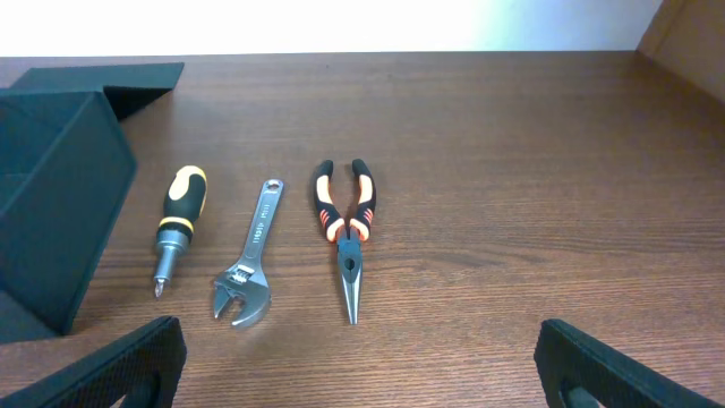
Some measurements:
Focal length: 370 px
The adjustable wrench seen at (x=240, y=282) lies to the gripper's left.
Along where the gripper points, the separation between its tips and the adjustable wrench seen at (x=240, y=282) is 139 mm.
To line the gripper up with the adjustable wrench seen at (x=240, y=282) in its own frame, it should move 84 mm left and 88 mm down.
